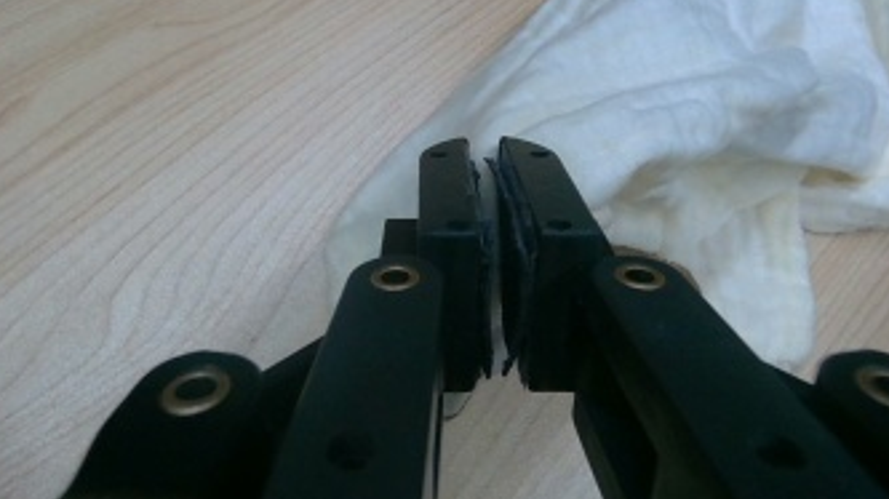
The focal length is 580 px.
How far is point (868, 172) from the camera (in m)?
0.175
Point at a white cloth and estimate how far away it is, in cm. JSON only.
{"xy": [706, 105], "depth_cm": 15.7}
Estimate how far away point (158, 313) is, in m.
0.148
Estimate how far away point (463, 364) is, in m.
0.086
